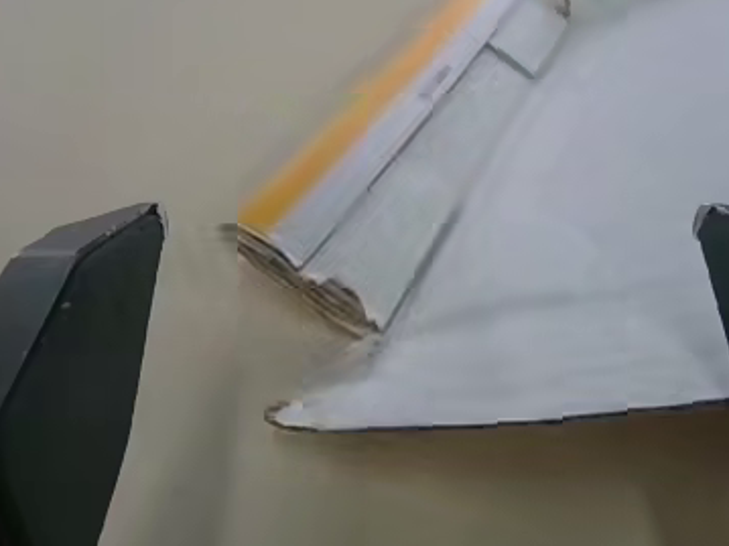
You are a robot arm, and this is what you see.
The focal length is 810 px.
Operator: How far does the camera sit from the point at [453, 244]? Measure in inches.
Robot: I'd say 6.9 in.
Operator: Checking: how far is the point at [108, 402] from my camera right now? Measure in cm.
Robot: Maybe 8.2 cm.
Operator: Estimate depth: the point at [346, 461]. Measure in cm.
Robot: Looks like 13.0 cm.
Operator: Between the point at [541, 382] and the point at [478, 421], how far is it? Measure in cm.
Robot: About 1.4 cm, straight-line.
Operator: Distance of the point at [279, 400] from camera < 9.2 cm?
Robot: no
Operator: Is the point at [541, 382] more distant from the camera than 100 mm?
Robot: yes
